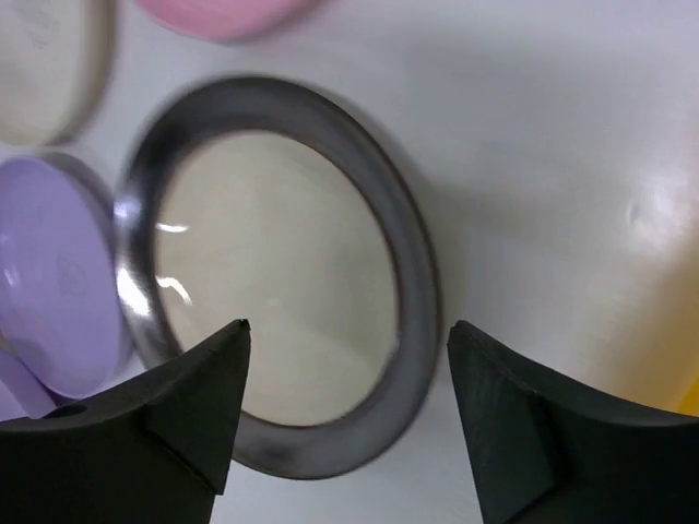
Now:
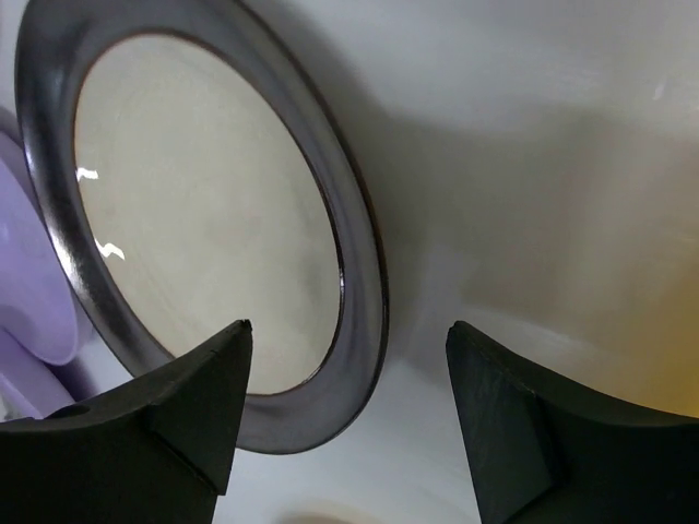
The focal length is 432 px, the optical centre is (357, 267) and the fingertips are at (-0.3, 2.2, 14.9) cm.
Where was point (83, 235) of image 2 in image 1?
[151, 276]
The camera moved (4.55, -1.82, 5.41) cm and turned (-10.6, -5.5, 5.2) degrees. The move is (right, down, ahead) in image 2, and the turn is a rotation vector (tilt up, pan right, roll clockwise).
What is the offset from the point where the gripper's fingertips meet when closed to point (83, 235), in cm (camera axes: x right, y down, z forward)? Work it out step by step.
Same point in image 1: (151, 276)
Lens distortion: small
Corrected for the turn = (151, 276) rotated by (10.6, 5.5, -5.2) degrees = (196, 213)
Shift in x = 196 - 83 = 113 px
Pixels from centre = 196 - 357 = -161 px
Depth = (focal length · move right - pixels from centre · move ahead) / shift = (432 · 4.55 - (-161) · 5.41) / 113 = (1965.6 - (-871.01)) / 113 = 2836.61 / 113 = 25.1 cm
Right of the camera ≈ -16.2 cm
Down from the camera ≈ -1.9 cm
Offset = (right, down, depth) - fingertips = (-16.2, -1.9, 25.1) - (-0.3, 2.2, 14.9) = (-15.9, -4.1, 10.2) cm
Would closing now pinch that exact spot? no
